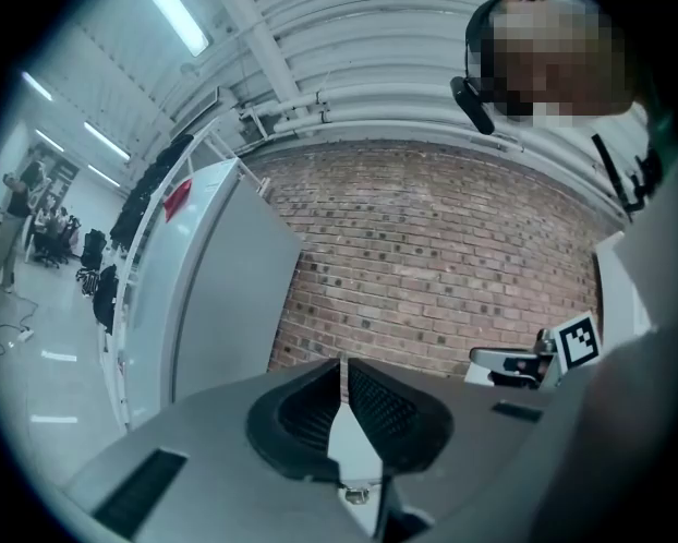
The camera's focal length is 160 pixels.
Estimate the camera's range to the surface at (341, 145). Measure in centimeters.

120.3 centimeters.

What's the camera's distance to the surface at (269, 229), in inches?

25.1 inches.

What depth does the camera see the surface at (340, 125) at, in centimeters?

103.0 centimeters.

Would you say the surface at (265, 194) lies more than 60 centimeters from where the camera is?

Yes.

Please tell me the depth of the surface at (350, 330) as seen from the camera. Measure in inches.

30.4 inches.

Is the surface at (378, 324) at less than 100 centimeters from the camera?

Yes.

